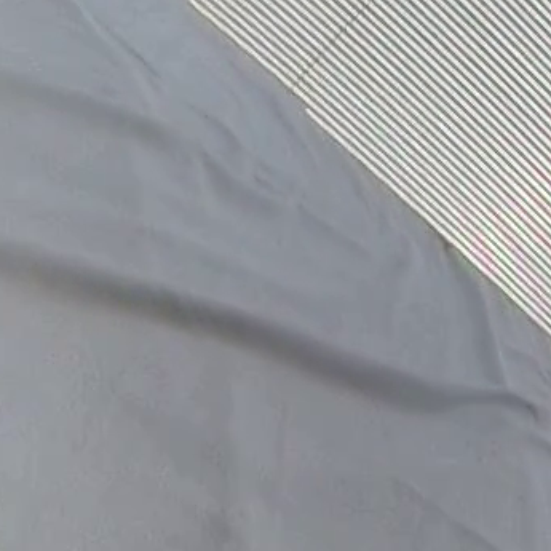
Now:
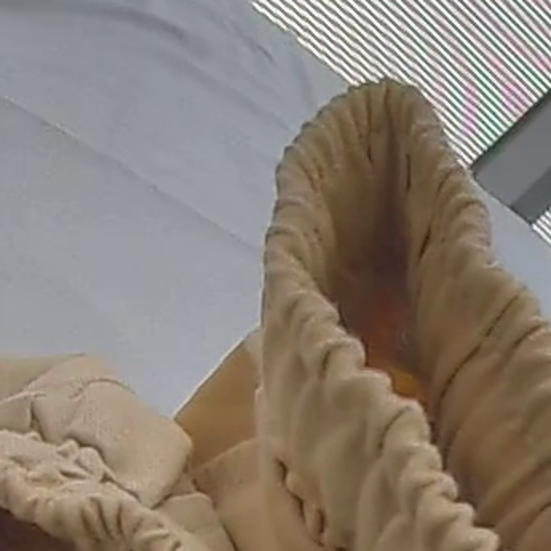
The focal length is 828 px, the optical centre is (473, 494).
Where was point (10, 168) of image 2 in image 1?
out of view
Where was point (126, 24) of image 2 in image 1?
[501, 408]
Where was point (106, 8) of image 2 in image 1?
[485, 393]
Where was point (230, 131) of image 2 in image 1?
out of view
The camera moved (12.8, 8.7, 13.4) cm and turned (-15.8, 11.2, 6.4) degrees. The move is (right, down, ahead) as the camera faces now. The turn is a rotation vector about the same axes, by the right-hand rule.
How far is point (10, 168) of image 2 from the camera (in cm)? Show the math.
Match in image 1: out of view, so can't triangulate
Depth by eye: about 34.6 cm
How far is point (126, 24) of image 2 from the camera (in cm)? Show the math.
Match in image 1: (501, 408)
Lens distortion: too large to triangulate
Depth by eye: about 55.7 cm
